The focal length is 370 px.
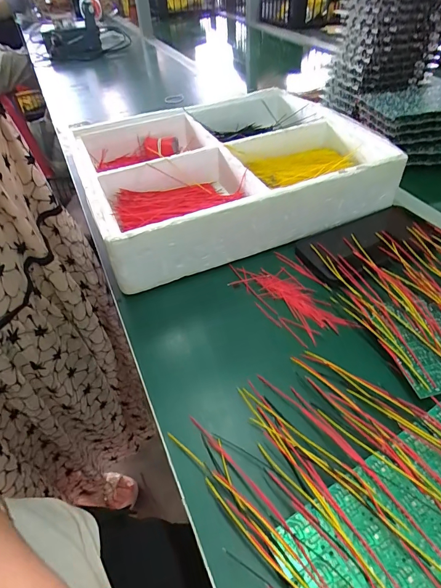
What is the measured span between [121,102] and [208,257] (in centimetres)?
97.3

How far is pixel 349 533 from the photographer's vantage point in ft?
0.77

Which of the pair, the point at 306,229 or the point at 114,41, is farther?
the point at 114,41

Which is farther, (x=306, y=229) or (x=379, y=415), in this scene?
(x=306, y=229)

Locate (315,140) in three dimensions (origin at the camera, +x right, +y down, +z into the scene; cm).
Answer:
(13.8, -22.3, 53.8)

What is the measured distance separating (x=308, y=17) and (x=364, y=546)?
1556 millimetres

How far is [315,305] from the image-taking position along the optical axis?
387 mm

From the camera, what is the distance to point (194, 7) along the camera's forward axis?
156.9cm

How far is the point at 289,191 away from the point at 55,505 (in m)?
0.43

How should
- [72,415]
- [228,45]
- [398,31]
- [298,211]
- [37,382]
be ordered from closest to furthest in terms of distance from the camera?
[298,211] → [37,382] → [72,415] → [398,31] → [228,45]

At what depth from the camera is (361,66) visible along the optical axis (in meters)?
0.65

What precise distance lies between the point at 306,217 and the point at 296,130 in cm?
16.8

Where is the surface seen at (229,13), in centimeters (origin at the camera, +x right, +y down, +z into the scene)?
(3.8, -120.9, 159.3)

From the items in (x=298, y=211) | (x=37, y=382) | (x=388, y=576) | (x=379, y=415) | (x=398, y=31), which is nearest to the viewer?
(x=388, y=576)

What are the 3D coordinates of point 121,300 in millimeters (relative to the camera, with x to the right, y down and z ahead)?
(-111, 7, 416)

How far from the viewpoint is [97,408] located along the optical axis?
58.9cm

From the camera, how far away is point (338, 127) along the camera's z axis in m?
0.52

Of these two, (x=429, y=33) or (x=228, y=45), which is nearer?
(x=429, y=33)

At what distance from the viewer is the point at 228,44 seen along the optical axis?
162.7cm

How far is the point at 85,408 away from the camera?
0.56m

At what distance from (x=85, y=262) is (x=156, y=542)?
1.230 feet

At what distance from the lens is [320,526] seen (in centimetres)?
23.9

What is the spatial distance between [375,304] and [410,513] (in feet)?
0.61
